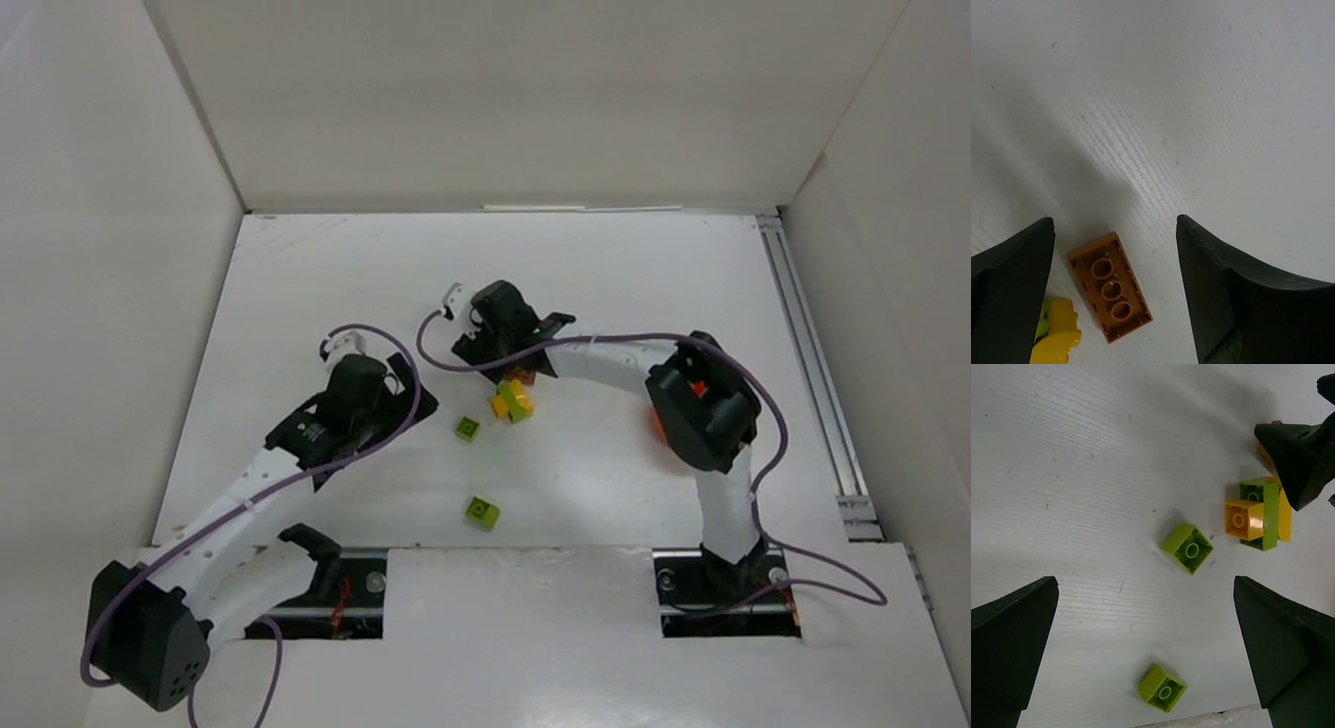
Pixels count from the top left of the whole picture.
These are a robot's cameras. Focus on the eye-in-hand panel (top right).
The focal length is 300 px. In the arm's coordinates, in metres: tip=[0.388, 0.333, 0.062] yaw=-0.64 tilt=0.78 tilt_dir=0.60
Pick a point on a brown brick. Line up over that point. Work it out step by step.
Brown brick: pixel (1110, 287)
Going straight down, the gripper lands at: (1101, 209)
Offset right in the image ≈ 0.003 m
Offset up in the image ≈ -0.046 m
Image right, in the arm's axes = (cos(yaw), sin(yaw)) = (cos(-0.64), sin(-0.64)) = (0.802, -0.597)
Image up, in the arm's axes = (-sin(yaw), cos(yaw)) = (0.597, 0.802)
Move = offset right × image right + offset up × image up = 0.003 × (0.802, -0.597) + (-0.046) × (0.597, 0.802) = (-0.025, -0.039) m
Target = tip + move = (0.388, 0.333) + (-0.025, -0.039) = (0.363, 0.294) m
Length of the move = √((-0.025)² + (-0.039)²) = 0.046 m
Lined up to begin with (within 0.02 m)? 0.046 ≥ 0.02, so no
